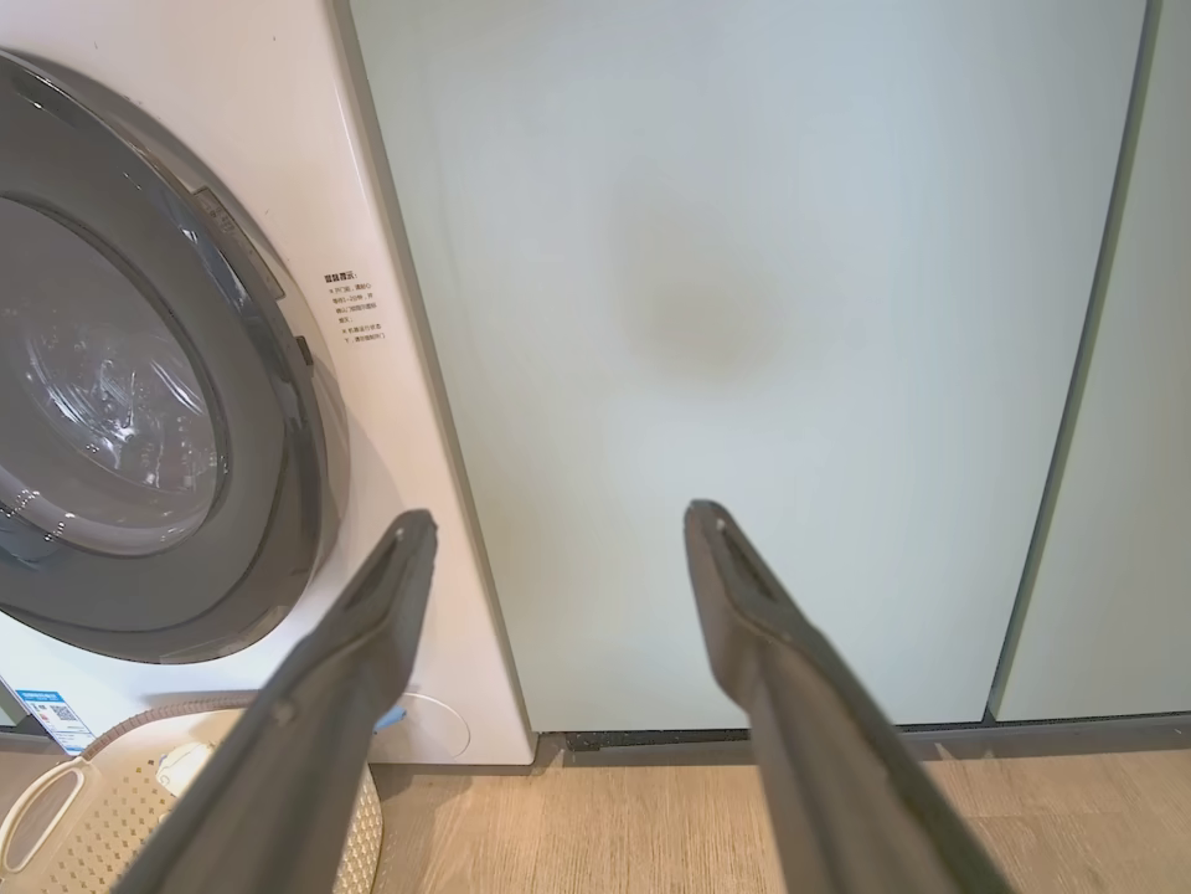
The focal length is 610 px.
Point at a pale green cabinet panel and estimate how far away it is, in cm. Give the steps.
Pixel: (766, 371)
Edge pixels: (441, 365), (1073, 365)
Apparent size = 1073 - 441 = 632 px
Real size ≈ 41.2 cm
Distance from the camera = focal length · real size / apparent size = 610 · 41.2 / 632 = 39.8 cm
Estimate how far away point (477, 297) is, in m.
0.389
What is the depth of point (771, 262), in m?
0.364
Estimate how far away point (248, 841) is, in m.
0.055
